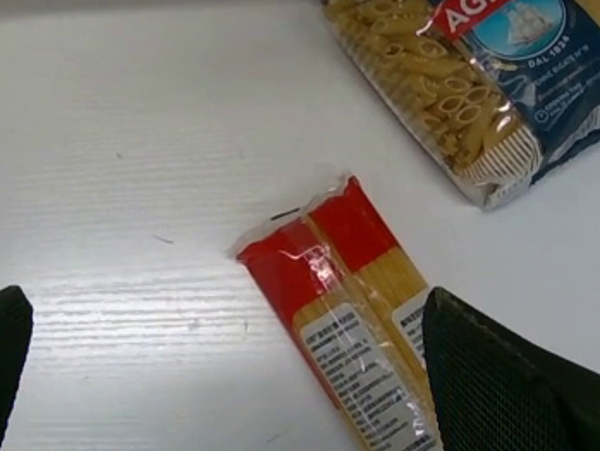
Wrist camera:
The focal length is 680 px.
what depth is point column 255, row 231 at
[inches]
15.6 in
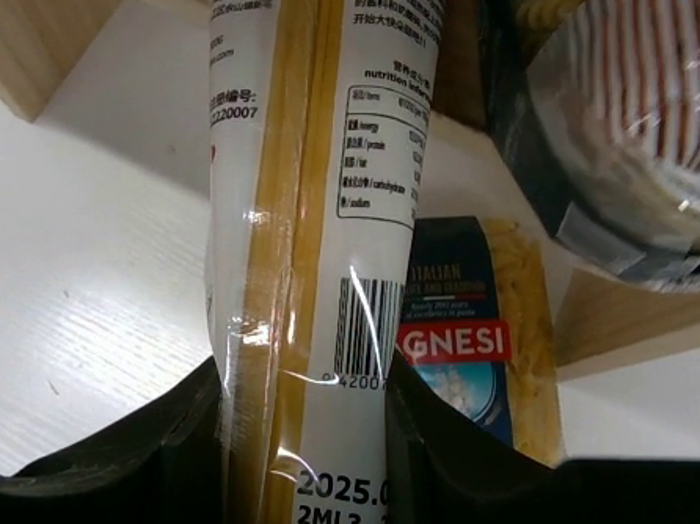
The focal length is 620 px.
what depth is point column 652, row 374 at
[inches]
15.9 in
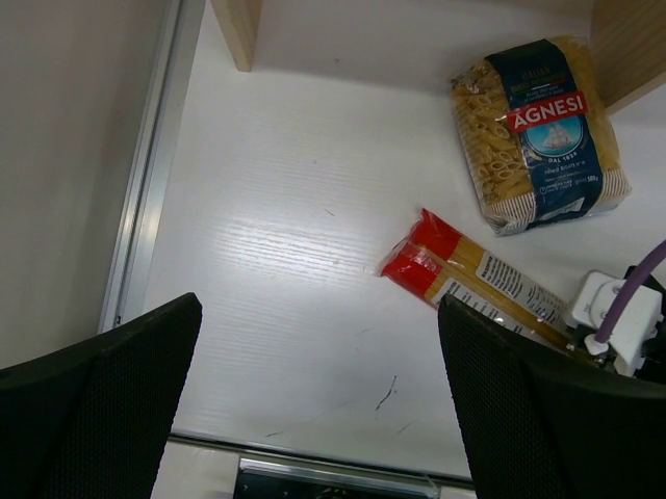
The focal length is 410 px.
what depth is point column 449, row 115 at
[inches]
17.5 in
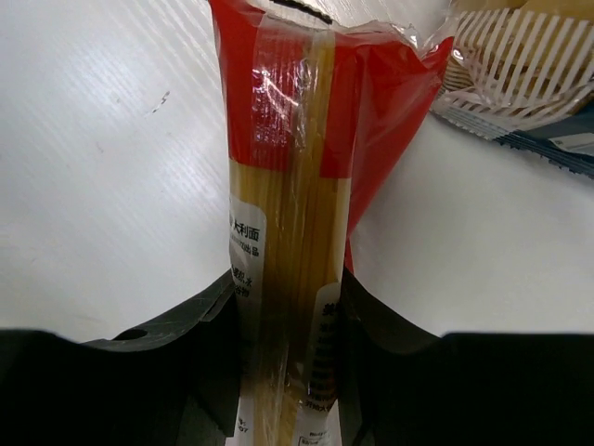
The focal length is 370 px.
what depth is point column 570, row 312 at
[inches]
7.1 in
